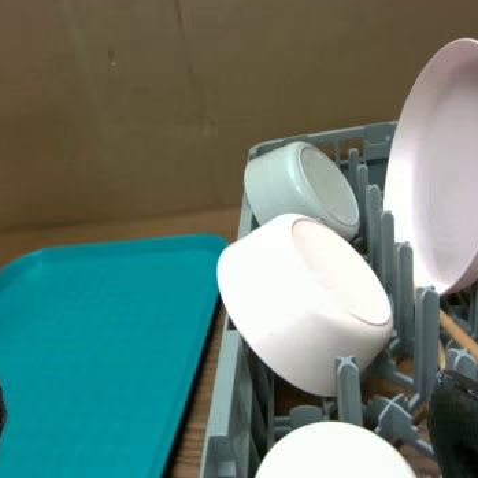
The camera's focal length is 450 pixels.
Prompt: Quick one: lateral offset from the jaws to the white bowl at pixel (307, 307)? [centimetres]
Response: 4.8 to the right

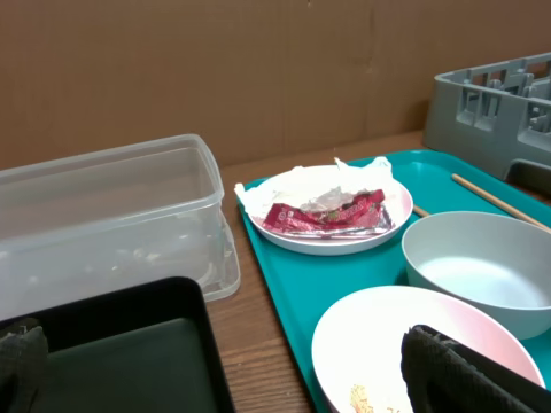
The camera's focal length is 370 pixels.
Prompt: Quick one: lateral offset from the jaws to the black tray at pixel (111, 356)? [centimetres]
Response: 9.5 to the left

